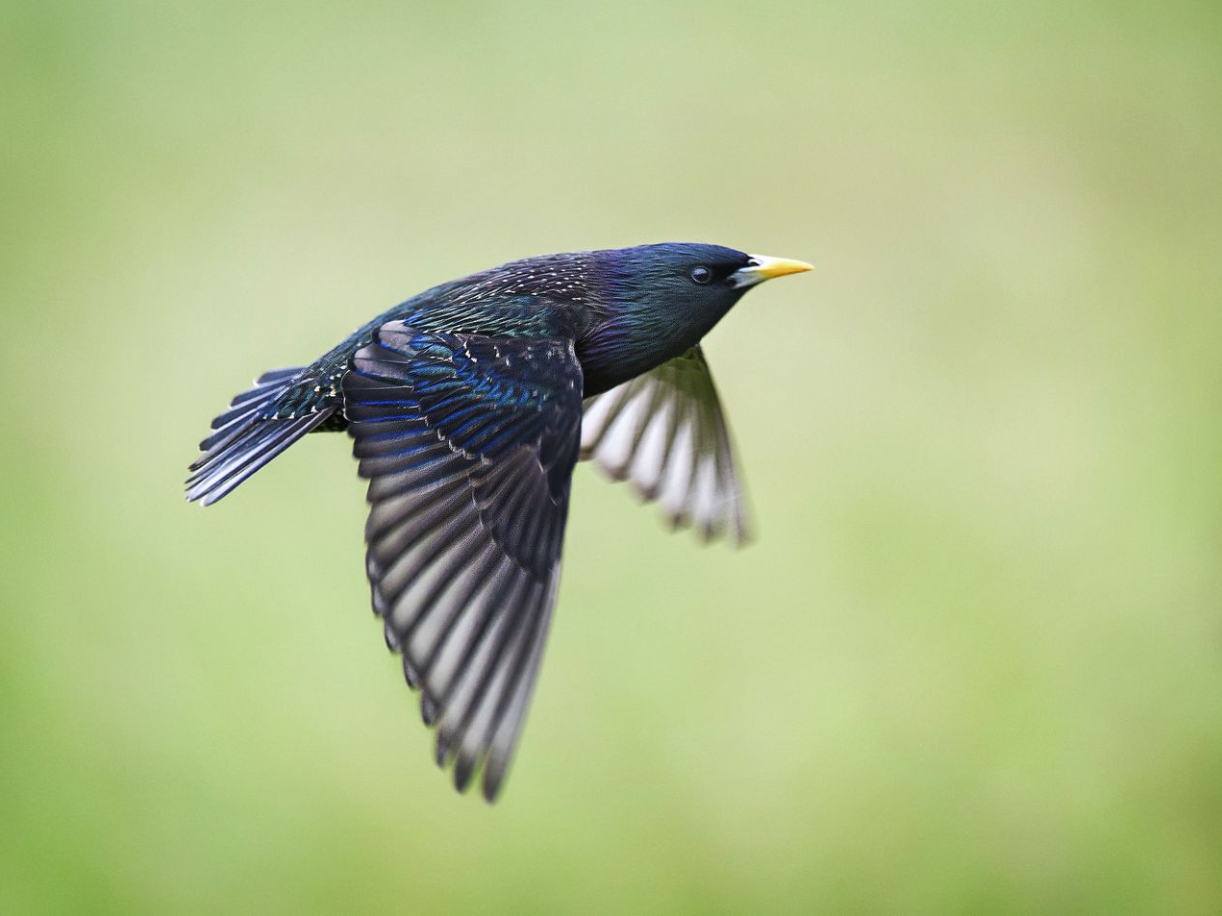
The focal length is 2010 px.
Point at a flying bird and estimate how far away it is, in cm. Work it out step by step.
Position in the image: (508, 451)
Opposite edges: (374, 606), (703, 243)
Size in the image = √((703 - 374)² + (606 - 243)²) = 490 px
Physical size ≈ 15.3 cm
Distance = focal length × physical size / size in the image = 2010 × 15.3 / 490 = 62.8 cm
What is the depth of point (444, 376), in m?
0.626
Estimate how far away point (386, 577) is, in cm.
55.8
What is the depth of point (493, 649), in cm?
54.3
